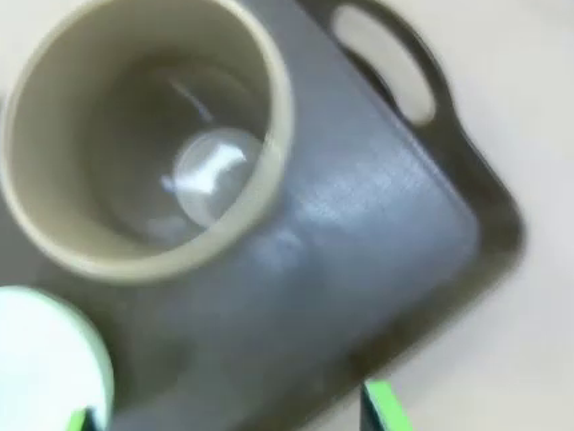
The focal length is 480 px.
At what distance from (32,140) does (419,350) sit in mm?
220

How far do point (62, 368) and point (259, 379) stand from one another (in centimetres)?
12.1

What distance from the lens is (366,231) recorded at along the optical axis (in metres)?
0.283

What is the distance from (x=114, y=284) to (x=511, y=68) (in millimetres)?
292

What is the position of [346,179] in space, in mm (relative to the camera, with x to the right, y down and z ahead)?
(35, -21, 284)

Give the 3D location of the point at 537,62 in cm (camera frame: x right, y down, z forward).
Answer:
(16.6, -10.3, 28.3)

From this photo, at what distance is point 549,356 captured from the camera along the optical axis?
279mm

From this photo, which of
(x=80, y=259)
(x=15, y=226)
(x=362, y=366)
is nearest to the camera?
(x=80, y=259)

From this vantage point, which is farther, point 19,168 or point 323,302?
point 323,302

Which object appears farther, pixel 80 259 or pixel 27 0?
pixel 27 0

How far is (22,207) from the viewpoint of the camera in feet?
0.421

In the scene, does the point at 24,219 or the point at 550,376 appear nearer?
the point at 24,219

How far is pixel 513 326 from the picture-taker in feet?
0.922

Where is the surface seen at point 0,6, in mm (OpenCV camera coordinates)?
(-221, -166, 307)

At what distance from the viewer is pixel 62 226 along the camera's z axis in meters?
0.144

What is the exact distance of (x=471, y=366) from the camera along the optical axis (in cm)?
28.2

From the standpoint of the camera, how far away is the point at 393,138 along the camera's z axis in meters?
0.284

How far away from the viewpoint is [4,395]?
25.7 centimetres

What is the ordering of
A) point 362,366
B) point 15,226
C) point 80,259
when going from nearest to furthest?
point 80,259, point 362,366, point 15,226

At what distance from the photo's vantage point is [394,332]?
27.5cm

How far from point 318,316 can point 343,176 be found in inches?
3.33

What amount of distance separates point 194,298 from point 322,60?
165mm

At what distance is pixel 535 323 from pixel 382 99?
0.569 ft
